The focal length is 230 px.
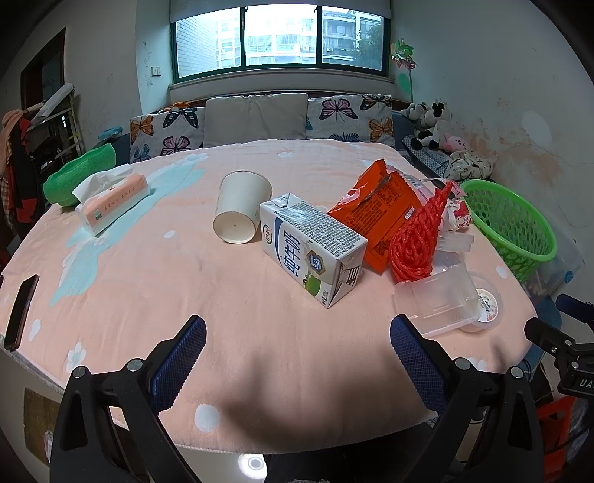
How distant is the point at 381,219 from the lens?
230 mm

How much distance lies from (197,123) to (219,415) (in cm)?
136.8

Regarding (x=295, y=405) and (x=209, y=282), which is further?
(x=209, y=282)

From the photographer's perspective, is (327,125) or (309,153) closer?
(309,153)

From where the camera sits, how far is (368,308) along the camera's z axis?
0.210 metres

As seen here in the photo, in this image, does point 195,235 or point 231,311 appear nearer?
point 231,311

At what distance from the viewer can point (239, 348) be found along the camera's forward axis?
0.179 meters

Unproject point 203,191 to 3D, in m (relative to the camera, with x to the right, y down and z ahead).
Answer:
(-0.175, -0.116, 0.396)

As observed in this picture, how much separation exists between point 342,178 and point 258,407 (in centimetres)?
40.6

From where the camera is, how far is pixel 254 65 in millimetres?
1542

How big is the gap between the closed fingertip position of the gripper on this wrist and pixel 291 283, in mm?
104

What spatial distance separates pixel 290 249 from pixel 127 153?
5.053ft

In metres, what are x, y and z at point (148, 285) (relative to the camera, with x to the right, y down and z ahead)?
(-0.173, 0.039, 0.226)

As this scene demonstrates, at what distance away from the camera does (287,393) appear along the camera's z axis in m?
0.151

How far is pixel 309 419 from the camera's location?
0.136 meters

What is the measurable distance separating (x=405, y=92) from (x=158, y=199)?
6.177ft

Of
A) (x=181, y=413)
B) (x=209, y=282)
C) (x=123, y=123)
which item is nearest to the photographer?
(x=181, y=413)

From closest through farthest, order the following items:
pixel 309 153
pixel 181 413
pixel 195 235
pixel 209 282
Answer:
pixel 181 413 → pixel 209 282 → pixel 195 235 → pixel 309 153

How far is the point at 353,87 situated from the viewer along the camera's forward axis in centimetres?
162.9

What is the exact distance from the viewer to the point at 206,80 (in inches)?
57.65

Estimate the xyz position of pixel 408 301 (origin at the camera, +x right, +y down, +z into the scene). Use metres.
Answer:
(0.097, 0.042, 0.177)

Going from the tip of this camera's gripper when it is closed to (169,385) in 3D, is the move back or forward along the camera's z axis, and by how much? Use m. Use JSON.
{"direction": "back", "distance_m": 0.065}

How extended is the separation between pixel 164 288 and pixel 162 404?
195 millimetres

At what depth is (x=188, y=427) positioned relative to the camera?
0.123 m

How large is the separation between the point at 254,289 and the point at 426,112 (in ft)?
5.060

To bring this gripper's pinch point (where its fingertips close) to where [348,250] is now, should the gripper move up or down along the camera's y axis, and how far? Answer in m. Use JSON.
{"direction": "up", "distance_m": 0.036}

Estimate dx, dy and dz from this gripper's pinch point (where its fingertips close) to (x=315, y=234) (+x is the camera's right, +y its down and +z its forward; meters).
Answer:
(0.016, -0.050, 0.059)
